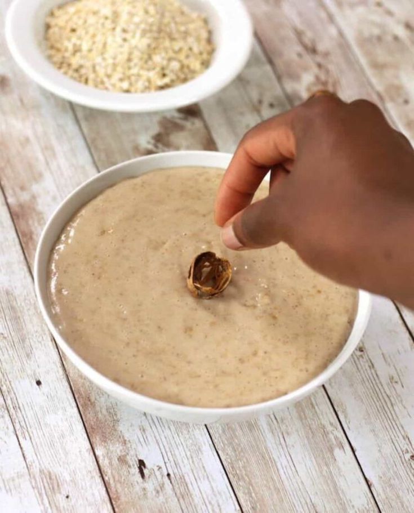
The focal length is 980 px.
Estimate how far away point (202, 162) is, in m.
0.487
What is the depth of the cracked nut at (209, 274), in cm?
49.6
